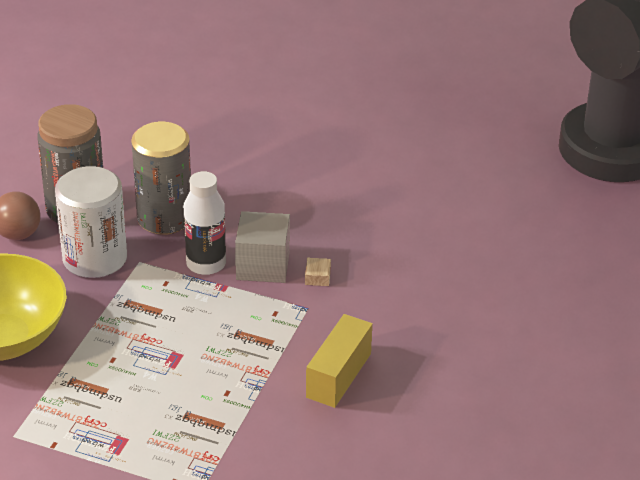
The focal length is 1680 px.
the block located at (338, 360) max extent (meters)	0.10
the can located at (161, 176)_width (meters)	0.06
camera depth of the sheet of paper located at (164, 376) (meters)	1.80
